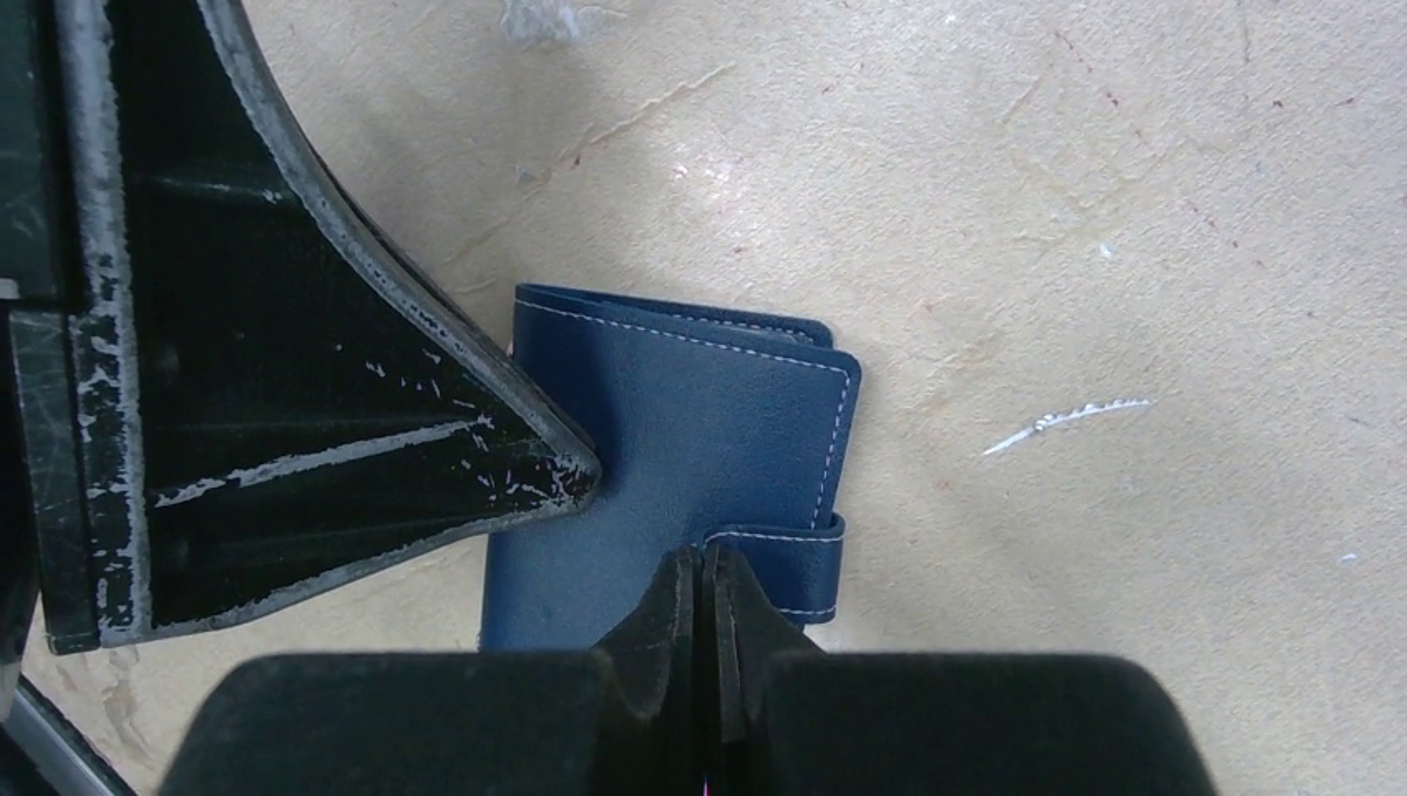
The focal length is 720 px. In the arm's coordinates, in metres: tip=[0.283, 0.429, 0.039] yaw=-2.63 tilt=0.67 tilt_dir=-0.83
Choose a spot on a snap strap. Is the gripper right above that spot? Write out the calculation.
Snap strap: at (797, 564)
Where the gripper would land: (726, 545)
Gap right in the picture ≈ 0.017 m
Gap up in the picture ≈ 0.001 m
Picture right, in the arm's axes = (cos(yaw), sin(yaw)) = (cos(-2.63), sin(-2.63)) = (-0.872, -0.490)
Picture up, in the arm's axes = (-sin(yaw), cos(yaw)) = (0.490, -0.872)
Move = gap right × picture right + gap up × picture up = 0.017 × (-0.872, -0.490) + 0.001 × (0.490, -0.872) = (-0.014, -0.009) m
Target = tip + move = (0.283, 0.429) + (-0.014, -0.009) = (0.269, 0.420) m
Length of the move = √((-0.014)² + (-0.009)²) = 0.017 m
Lined up (within 0.02 m)? 0.017 < 0.02, so yes
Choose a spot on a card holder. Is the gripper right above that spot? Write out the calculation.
Card holder: at (697, 415)
Where the gripper would land: (726, 545)
Gap right in the picture ≈ -0.004 m
Gap up in the picture ≈ 0.033 m
Picture right, in the arm's axes = (cos(yaw), sin(yaw)) = (cos(-2.63), sin(-2.63)) = (-0.872, -0.490)
Picture up, in the arm's axes = (-sin(yaw), cos(yaw)) = (0.490, -0.872)
Move = gap right × picture right + gap up × picture up = -0.004 × (-0.872, -0.490) + 0.033 × (0.490, -0.872) = (0.020, -0.027) m
Target = tip + move = (0.283, 0.429) + (0.020, -0.027) = (0.303, 0.402) m
Length of the move = √(0.020² + (-0.027)²) = 0.034 m
Lined up (within 0.02 m)? 0.034 ≥ 0.02, so no
